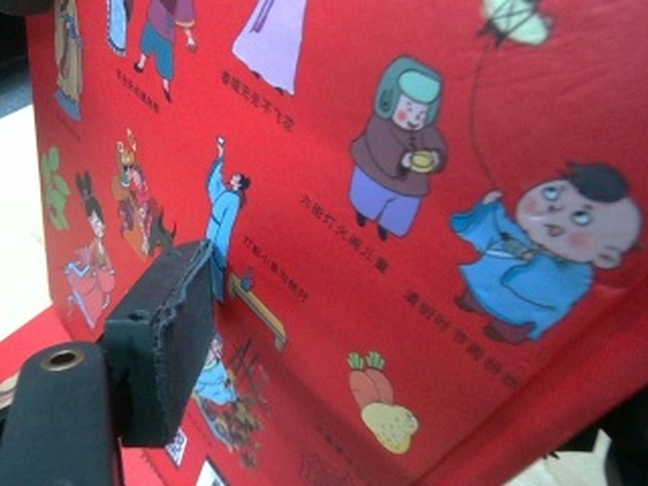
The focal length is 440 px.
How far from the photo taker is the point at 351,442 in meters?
0.08

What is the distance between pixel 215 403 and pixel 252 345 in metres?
0.04

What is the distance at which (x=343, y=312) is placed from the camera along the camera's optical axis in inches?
2.93

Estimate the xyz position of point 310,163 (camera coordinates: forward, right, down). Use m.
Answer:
(0.070, -0.002, -0.013)

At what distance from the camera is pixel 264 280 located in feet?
0.28

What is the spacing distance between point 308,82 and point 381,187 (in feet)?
0.06

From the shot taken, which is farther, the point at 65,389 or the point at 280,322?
the point at 280,322

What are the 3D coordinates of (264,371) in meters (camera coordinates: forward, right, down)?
(0.096, -0.013, 0.028)

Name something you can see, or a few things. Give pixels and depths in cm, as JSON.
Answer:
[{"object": "cover", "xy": [314, 296], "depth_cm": 7.8}]

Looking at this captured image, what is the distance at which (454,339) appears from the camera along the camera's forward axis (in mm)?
62

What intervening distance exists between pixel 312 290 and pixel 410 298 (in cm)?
2.0

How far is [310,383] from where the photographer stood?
0.283 ft

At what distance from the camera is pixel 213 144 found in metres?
0.09

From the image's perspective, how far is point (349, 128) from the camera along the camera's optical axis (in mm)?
63

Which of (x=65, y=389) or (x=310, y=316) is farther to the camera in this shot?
(x=310, y=316)

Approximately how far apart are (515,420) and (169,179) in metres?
0.08

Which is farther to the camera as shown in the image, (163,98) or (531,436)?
(163,98)

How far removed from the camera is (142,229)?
0.12 metres
